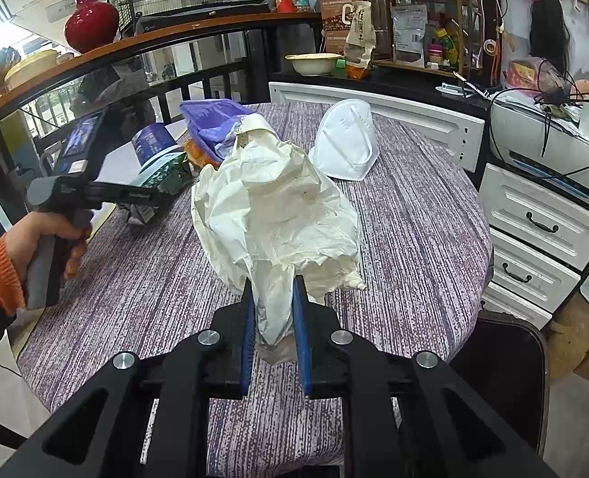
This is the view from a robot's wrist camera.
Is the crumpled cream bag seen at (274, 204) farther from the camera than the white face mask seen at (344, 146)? nope
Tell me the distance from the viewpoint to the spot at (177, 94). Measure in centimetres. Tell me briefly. 129.0 cm, roughly.
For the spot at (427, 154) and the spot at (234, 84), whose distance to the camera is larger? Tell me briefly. The spot at (234, 84) lies farther out.
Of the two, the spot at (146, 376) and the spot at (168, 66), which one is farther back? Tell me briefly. I'd go with the spot at (168, 66).
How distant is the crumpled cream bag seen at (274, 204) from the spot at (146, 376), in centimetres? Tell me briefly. roughly 9.6 cm
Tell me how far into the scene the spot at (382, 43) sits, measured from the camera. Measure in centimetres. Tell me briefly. I'd estimate 79.5 cm.
